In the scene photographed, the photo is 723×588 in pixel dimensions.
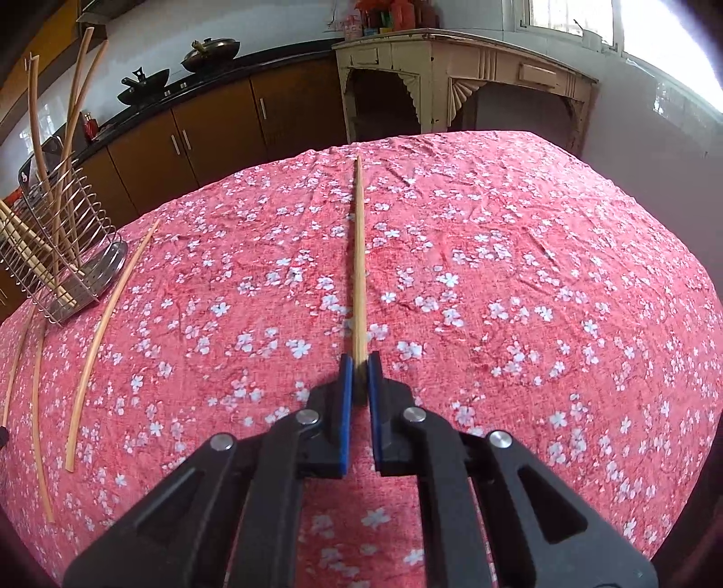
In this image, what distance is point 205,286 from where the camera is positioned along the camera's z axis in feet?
0.560

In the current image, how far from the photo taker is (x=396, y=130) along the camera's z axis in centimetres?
86.5

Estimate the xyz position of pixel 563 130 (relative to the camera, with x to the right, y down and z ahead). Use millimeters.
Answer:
(857, -695, 783)

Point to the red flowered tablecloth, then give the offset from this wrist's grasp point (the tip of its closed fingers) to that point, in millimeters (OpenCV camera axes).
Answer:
[520,290], offset (96, -40, 20)

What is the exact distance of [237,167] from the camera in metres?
1.129

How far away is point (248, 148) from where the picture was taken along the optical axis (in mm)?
1085

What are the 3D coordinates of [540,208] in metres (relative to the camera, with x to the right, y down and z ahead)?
(0.168, -0.081, 0.210)

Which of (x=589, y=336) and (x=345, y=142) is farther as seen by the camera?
(x=345, y=142)

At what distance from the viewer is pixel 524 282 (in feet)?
0.505

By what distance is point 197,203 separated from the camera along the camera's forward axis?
25.6cm

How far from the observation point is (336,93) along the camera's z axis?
3.416ft

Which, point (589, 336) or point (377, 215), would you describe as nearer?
point (589, 336)

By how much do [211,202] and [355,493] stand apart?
0.923 ft

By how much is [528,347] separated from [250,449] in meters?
0.135

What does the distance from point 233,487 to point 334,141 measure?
1.438 metres

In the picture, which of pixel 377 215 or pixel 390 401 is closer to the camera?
pixel 390 401

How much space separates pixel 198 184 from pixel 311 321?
4.365ft

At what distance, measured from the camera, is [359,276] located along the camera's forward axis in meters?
0.159
